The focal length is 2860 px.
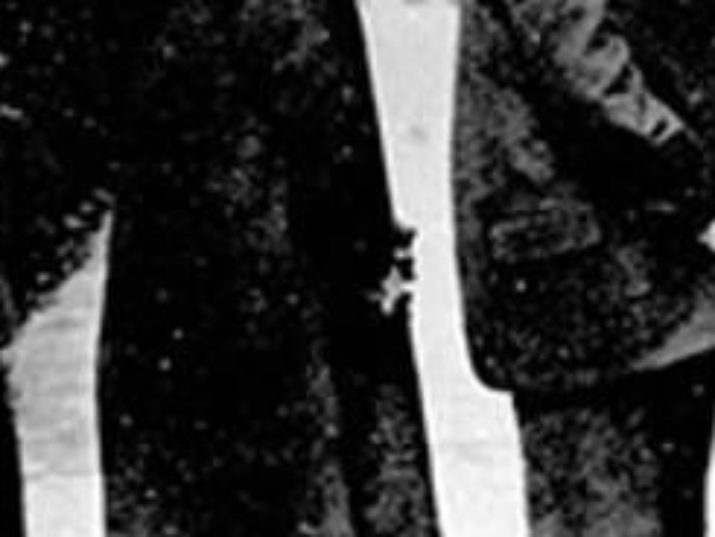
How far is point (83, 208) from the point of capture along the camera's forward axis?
1353cm

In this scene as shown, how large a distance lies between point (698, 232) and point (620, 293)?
15cm

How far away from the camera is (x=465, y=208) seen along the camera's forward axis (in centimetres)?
444

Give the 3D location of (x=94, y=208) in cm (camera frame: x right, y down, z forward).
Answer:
(-128, -29, 1390)

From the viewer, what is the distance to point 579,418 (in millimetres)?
4332

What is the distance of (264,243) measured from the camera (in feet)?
15.7

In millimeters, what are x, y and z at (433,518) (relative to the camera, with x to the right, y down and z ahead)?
(130, 429, 4928)

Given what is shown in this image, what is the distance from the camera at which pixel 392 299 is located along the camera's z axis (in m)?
4.89

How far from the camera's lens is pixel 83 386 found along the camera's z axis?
9.15 meters

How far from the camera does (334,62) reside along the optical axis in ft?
15.7

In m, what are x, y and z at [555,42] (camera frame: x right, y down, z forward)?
(0.29, -0.33, 4.17)

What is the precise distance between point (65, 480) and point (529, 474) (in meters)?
3.37

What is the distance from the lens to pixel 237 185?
4.80 m

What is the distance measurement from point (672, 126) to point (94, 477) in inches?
148

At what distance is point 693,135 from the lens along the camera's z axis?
13.7ft
